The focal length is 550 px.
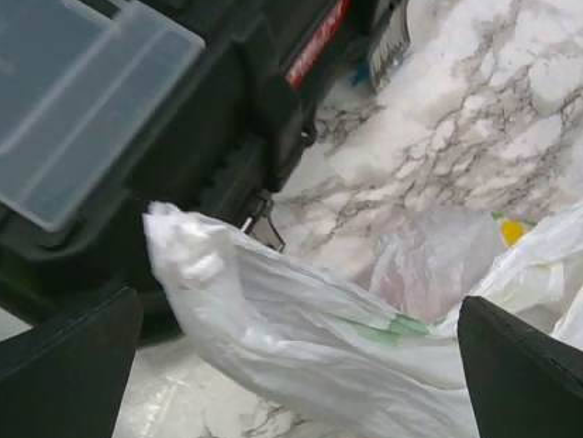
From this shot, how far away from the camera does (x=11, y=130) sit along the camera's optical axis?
0.710ft

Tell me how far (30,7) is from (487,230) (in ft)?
0.93

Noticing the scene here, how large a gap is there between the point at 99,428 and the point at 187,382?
0.28 metres

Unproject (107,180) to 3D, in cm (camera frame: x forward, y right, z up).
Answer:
(21.5, -7.0, 1.4)

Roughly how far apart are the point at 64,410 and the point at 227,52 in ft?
0.58

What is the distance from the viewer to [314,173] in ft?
1.48

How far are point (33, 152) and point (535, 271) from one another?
24.6 cm

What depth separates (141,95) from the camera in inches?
8.98

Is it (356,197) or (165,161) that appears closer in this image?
(165,161)

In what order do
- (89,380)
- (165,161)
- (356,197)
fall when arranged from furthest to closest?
1. (356,197)
2. (165,161)
3. (89,380)

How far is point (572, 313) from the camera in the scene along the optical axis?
10.98 inches

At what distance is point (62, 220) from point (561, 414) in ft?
0.59

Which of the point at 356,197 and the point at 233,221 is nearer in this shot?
the point at 233,221

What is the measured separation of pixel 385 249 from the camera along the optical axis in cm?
40.8

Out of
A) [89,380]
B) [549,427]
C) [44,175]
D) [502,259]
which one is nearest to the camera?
[549,427]

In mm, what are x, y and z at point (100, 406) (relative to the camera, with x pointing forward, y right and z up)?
(124, -43, -42)

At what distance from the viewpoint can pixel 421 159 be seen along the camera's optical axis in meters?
0.47

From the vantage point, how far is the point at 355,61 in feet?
1.21

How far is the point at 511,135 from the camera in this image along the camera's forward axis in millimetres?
481

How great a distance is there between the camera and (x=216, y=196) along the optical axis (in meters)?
0.28

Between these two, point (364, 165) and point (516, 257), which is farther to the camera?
point (364, 165)

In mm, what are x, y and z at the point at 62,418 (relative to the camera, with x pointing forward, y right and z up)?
(106, -44, -39)

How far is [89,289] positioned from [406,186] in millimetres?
296
